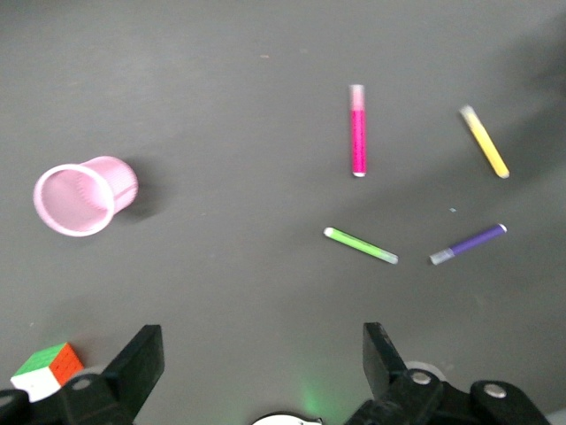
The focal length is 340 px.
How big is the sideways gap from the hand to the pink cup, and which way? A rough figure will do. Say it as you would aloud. Twenty-nine centimetres to the left.
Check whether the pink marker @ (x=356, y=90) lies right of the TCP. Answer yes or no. Yes.
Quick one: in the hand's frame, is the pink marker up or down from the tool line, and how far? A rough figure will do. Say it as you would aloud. Twenty-one centimetres up.
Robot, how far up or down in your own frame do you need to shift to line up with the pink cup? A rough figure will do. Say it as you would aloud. Six centimetres up.
